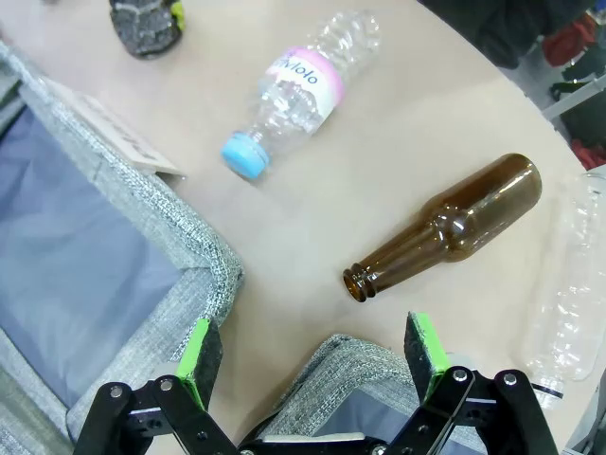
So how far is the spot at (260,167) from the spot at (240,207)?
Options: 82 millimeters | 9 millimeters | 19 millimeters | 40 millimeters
40 millimeters
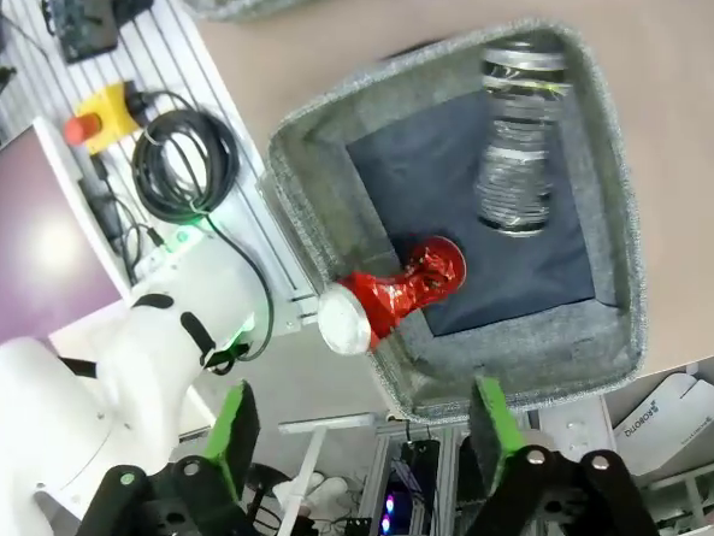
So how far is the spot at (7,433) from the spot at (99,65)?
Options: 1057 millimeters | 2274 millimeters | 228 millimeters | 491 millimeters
491 millimeters
